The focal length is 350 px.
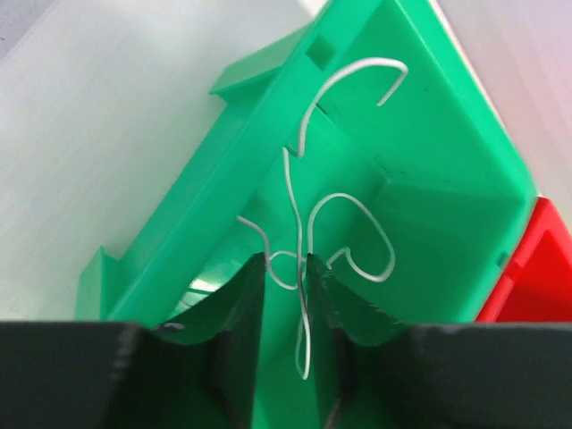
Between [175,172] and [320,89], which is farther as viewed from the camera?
[175,172]

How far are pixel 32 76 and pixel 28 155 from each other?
1.11 inches

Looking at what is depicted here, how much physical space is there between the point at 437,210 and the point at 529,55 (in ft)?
0.34

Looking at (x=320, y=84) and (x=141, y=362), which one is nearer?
(x=141, y=362)

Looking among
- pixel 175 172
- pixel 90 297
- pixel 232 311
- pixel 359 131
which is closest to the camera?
pixel 232 311

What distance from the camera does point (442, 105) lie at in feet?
0.40

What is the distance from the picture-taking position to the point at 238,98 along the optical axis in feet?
0.48

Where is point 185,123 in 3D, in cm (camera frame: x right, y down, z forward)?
(-4.5, -4.2, 15.3)

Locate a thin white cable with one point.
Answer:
(307,347)

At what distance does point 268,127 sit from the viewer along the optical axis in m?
0.09

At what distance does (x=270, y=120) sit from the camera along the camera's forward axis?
9.3 cm

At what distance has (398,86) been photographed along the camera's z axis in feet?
0.41

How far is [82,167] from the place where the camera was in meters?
0.14

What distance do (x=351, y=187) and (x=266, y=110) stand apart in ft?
0.38

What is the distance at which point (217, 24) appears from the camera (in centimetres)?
15.2

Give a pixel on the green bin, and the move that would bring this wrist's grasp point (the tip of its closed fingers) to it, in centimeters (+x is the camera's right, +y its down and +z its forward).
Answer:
[448,178], offset (7.7, -3.7, 1.4)

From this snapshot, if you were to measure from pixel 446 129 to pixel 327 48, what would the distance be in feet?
0.21

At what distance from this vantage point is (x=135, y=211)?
0.15 meters

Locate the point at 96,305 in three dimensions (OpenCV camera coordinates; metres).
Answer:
(-0.060, 0.027, 0.109)
